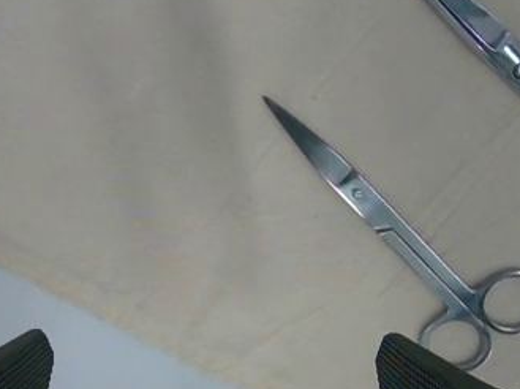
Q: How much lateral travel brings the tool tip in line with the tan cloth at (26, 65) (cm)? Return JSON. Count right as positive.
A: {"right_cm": -6.8}
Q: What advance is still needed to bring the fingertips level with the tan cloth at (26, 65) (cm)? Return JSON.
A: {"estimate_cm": 11.3}
